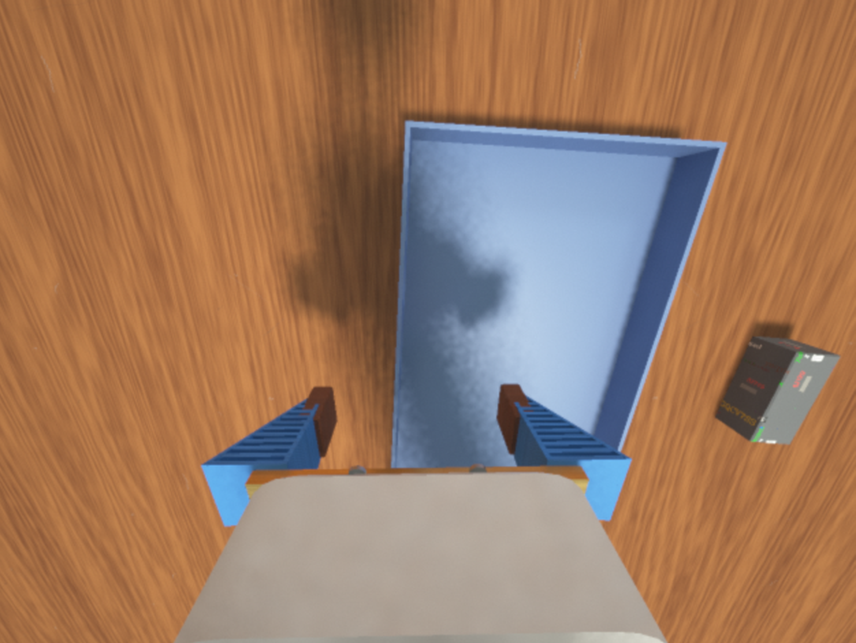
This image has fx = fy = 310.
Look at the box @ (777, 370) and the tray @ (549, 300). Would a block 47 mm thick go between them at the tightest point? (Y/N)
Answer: Y
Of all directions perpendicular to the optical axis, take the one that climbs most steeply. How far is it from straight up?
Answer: about 72°
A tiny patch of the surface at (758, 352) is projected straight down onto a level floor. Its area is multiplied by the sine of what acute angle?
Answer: about 0°
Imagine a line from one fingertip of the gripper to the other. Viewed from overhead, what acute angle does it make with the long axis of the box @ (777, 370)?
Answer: about 85°
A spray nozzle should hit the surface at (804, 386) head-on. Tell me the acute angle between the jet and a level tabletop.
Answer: about 90°
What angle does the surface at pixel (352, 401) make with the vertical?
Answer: about 90°
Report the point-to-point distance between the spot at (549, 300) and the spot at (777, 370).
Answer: about 136 mm
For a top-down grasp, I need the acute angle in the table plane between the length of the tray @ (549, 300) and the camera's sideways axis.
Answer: about 86°
